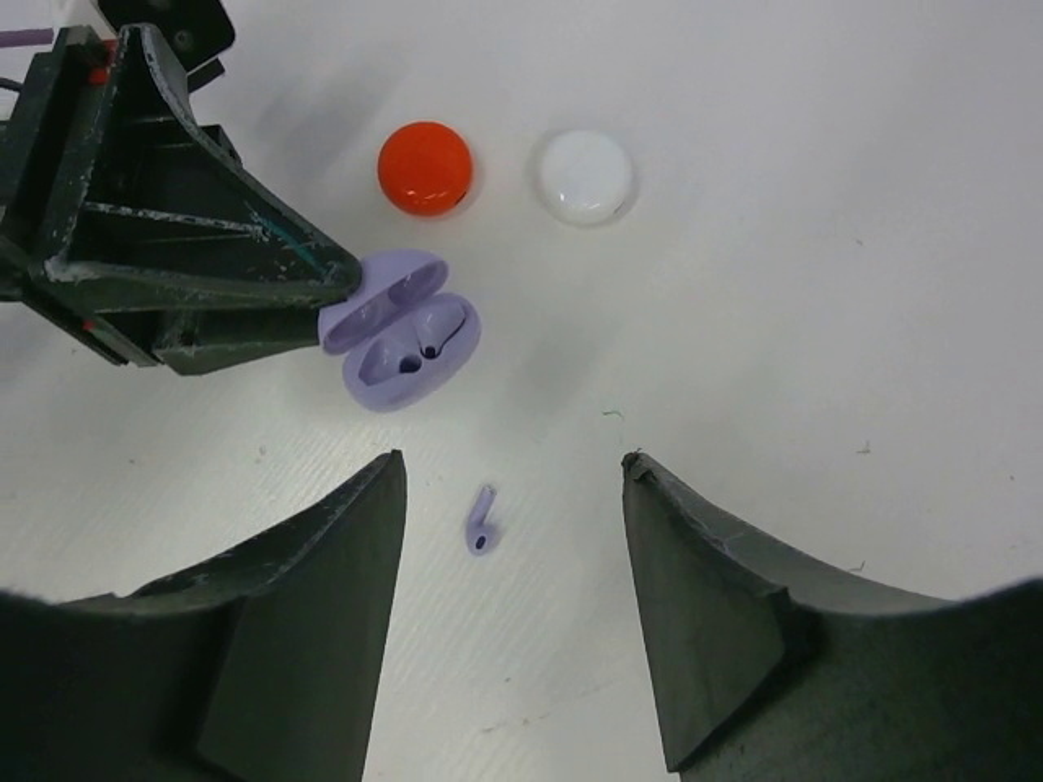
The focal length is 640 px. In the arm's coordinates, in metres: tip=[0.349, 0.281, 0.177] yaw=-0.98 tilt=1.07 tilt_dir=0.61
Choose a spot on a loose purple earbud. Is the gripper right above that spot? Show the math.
Loose purple earbud: at (479, 518)
Going straight down, the gripper lands at: (526, 487)
Error right in the image ≈ -0.022 m
Error up in the image ≈ -0.015 m
Image right, in the arm's axes = (cos(yaw), sin(yaw)) = (cos(-0.98), sin(-0.98)) = (0.557, -0.830)
Image up, in the arm's axes = (-sin(yaw), cos(yaw)) = (0.830, 0.557)
Move = error right × image right + error up × image up = -0.022 × (0.557, -0.830) + (-0.015) × (0.830, 0.557) = (-0.025, 0.010) m
Target = tip + move = (0.349, 0.281) + (-0.025, 0.010) = (0.324, 0.291) m
Length of the move = √((-0.025)² + 0.010²) = 0.027 m
Lined up (within 0.02 m)? 0.027 ≥ 0.02, so no
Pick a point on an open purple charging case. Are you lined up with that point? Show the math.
Open purple charging case: at (400, 347)
Going straight down, the gripper lands at: (526, 487)
Error right in the image ≈ -0.037 m
Error up in the image ≈ 0.039 m
Image right, in the arm's axes = (cos(yaw), sin(yaw)) = (cos(-0.98), sin(-0.98)) = (0.557, -0.830)
Image up, in the arm's axes = (-sin(yaw), cos(yaw)) = (0.830, 0.557)
Move = error right × image right + error up × image up = -0.037 × (0.557, -0.830) + 0.039 × (0.830, 0.557) = (0.012, 0.052) m
Target = tip + move = (0.349, 0.281) + (0.012, 0.052) = (0.361, 0.333) m
Length of the move = √(0.012² + 0.052²) = 0.053 m
Lined up (within 0.02 m)? 0.053 ≥ 0.02, so no
